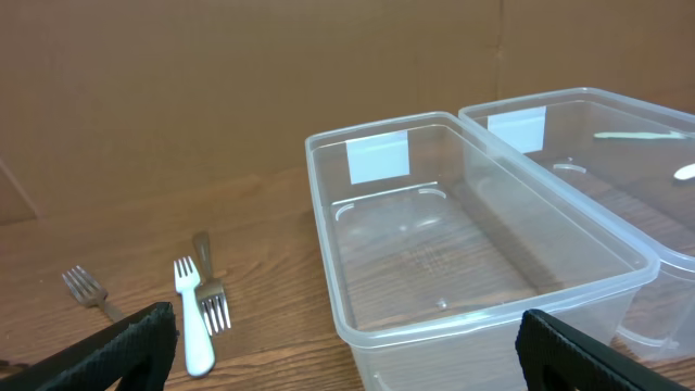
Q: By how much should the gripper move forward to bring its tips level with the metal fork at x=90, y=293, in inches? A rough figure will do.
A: about 9 in
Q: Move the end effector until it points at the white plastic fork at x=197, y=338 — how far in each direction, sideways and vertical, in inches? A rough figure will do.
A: 5 in to the left and 7 in down
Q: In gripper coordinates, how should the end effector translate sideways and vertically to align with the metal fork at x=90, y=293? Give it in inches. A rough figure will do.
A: 11 in to the left and 8 in down
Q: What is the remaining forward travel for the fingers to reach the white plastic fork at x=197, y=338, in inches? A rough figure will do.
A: about 6 in
